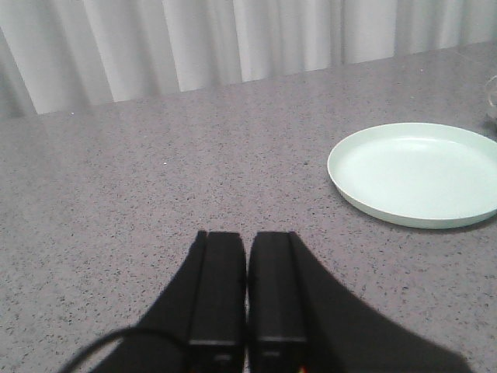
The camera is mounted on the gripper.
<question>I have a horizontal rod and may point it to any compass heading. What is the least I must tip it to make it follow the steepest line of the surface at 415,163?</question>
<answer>~1°</answer>
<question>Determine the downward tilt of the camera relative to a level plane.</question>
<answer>~34°</answer>
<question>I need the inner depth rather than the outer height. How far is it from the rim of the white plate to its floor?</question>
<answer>~0.7 in</answer>
